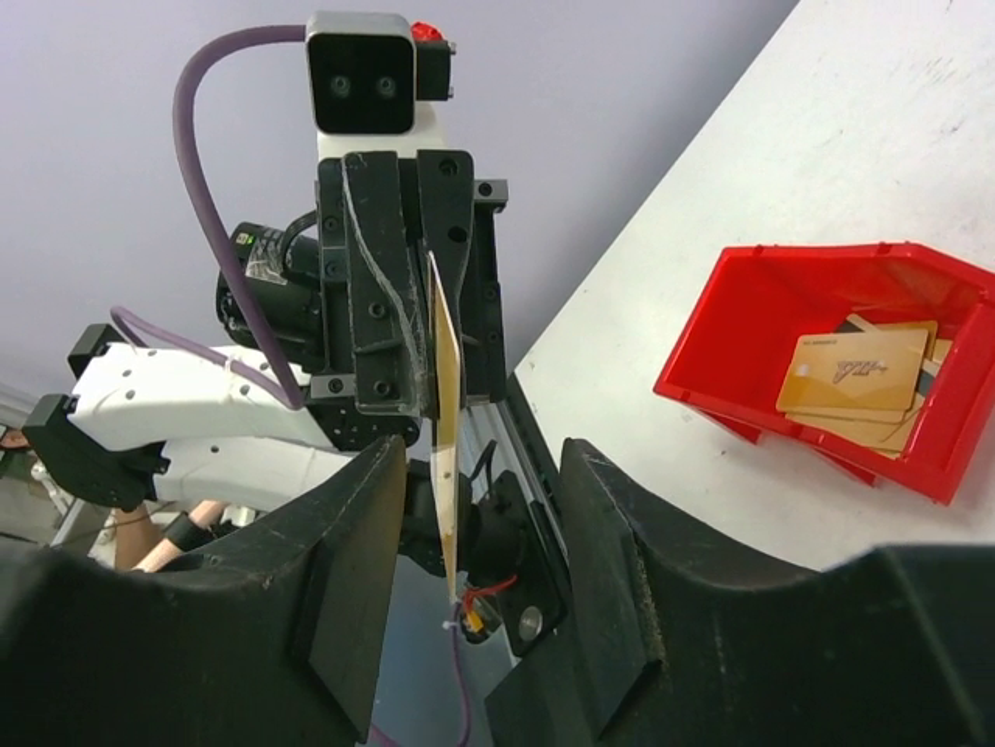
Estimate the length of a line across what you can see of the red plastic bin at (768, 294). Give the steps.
True span ≈ 11.9 cm
Edges: (807, 444), (878, 245)
Span in the image = √((878 − 807)² + (444 − 245)²) = 211 px
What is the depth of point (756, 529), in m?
0.411
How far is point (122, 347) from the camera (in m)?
0.431
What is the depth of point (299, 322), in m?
0.311
